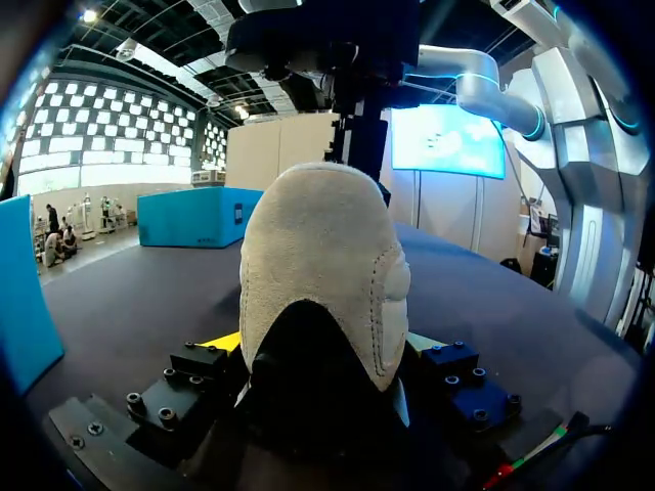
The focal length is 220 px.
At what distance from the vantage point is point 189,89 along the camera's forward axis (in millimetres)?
4120

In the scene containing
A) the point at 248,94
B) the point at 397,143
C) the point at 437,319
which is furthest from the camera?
the point at 248,94

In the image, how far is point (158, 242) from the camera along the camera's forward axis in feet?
1.474

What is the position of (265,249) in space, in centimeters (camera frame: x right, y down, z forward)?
(-2.3, -0.1, 8.2)

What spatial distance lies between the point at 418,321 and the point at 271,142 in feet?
8.628

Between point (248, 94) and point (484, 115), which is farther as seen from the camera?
point (248, 94)

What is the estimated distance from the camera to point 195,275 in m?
0.288

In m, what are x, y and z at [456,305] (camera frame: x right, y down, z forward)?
(0.157, 0.065, 0.218)

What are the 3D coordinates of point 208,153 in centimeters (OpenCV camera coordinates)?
(-397.2, -328.2, 603.8)

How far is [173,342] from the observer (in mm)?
137

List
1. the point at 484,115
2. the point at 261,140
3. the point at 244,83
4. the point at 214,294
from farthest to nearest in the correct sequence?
the point at 244,83 → the point at 261,140 → the point at 484,115 → the point at 214,294

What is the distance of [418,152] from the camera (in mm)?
1633

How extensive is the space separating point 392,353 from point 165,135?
7555 mm

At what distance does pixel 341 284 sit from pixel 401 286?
0.088 ft

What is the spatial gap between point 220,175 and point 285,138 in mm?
2243

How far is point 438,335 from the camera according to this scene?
0.167 metres

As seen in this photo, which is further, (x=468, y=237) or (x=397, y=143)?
(x=468, y=237)

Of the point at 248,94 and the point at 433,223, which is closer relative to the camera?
the point at 433,223

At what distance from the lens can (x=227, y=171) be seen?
253.8cm

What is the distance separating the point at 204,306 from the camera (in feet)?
0.674

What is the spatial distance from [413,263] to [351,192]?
34.8 cm

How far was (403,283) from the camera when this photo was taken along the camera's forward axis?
86 millimetres

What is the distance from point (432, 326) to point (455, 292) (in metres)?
0.108
